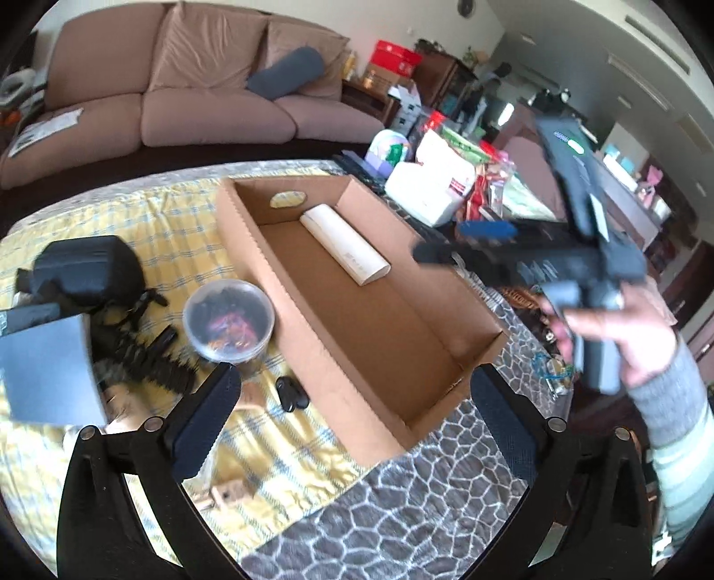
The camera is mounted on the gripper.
cardboard box (x, y):
(250, 250)
d(the surface at (305, 95), the surface at (554, 346)) (millimetres):
1585
distant one of the surface at (429, 272), the surface at (393, 151):
surface at (393, 151)
pixel of the yellow checked cloth:
(178, 223)
